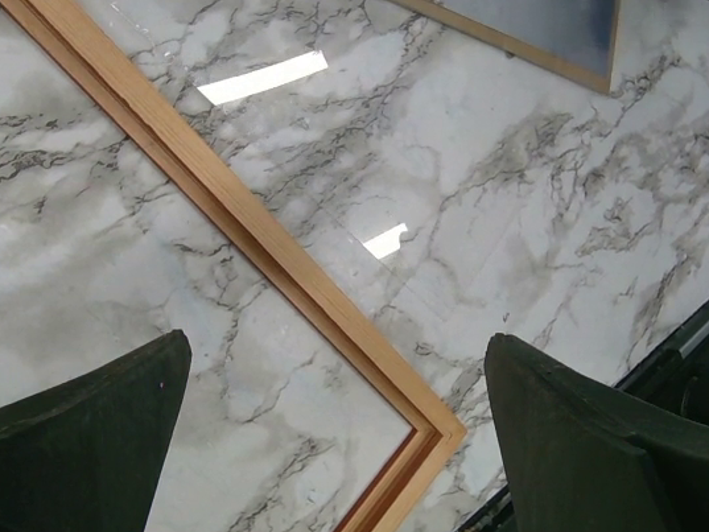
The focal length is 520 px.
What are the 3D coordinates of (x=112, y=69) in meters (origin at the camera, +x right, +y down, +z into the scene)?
(-0.106, -0.086, 0.230)

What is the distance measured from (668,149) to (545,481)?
16.35 inches

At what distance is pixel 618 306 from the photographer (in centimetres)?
40.2

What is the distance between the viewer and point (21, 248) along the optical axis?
0.23 meters

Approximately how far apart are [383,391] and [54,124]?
21.6 cm

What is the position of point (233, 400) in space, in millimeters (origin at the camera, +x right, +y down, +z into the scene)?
(-63, 70, 268)

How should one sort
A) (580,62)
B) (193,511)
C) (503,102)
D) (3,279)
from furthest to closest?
1. (580,62)
2. (503,102)
3. (193,511)
4. (3,279)

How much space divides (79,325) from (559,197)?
313 millimetres

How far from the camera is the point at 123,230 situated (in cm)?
24.4

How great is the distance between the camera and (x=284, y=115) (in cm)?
27.8

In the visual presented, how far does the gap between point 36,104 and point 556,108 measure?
317mm

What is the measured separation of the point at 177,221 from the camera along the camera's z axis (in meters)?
0.26

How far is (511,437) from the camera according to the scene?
123mm

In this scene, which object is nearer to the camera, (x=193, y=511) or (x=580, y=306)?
(x=193, y=511)

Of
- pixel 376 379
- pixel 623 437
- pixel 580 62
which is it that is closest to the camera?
pixel 623 437

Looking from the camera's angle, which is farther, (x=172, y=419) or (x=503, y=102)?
(x=503, y=102)

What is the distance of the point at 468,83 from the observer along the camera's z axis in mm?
331

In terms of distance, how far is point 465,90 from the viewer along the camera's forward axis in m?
0.33

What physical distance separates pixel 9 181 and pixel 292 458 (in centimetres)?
19.3

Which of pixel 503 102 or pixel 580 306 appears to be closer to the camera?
pixel 503 102

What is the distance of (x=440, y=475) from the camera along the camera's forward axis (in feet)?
1.08

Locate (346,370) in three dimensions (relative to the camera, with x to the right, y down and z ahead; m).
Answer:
(-0.004, 0.060, 0.297)

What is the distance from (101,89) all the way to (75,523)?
0.20 meters
